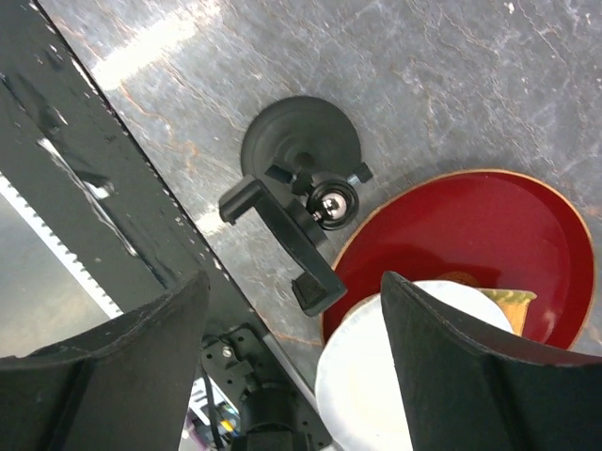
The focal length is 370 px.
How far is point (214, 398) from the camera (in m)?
0.422
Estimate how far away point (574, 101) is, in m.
0.356
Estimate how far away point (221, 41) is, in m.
0.312
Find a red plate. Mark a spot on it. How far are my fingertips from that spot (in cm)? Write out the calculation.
Where the fingertips would meet: pixel (294, 277), depth ≈ 14.9 cm
Red plate: pixel (499, 229), depth ≈ 38.8 cm
Ahead = object depth - fingertip depth = 38.8 - 14.9 = 23.9 cm
Right of the fingertips ≈ 21.4 cm
Down from the fingertips ≈ -1.7 cm
Distance = √(ahead² + right² + down²) = √(23.9² + 21.4² + (-1.7)²) = 32.1 cm
